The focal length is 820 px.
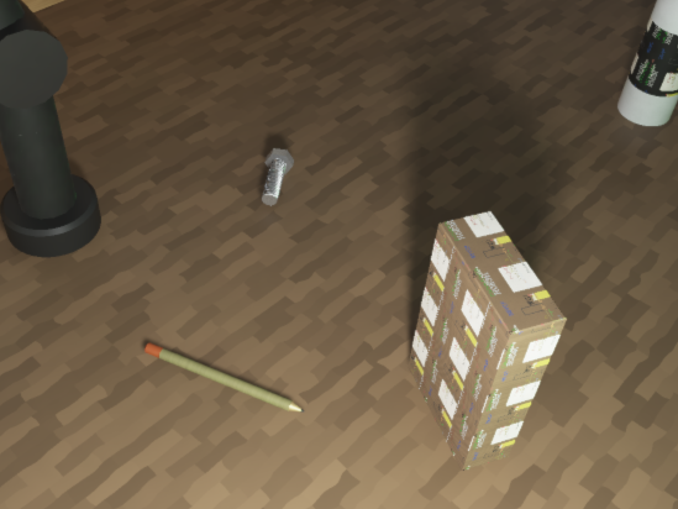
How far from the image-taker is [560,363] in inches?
27.63

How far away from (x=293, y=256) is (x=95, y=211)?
18.6cm

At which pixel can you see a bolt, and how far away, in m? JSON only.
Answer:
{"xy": [276, 174], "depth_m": 0.814}

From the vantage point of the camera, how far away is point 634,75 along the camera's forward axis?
921 mm

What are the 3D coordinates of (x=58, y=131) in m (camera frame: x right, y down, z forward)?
(-0.236, -0.103, 0.691)

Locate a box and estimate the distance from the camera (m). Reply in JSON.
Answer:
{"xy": [482, 339], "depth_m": 0.541}

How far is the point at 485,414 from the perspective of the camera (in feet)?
1.869

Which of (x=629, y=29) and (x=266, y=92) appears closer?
(x=266, y=92)

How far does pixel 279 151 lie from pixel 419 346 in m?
0.280

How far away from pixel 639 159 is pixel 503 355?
0.470m

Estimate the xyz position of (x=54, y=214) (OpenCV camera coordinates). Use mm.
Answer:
(-253, -36, 731)

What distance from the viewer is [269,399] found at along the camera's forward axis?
0.649 m

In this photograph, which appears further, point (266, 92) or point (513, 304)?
point (266, 92)

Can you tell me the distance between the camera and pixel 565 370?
0.698 meters

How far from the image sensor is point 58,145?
694mm

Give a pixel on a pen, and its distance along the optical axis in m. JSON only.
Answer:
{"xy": [222, 378], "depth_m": 0.659}

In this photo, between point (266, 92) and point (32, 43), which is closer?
point (32, 43)

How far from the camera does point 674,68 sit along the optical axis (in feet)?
2.908

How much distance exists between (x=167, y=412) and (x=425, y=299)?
22.0 centimetres

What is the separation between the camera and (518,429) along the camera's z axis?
607mm
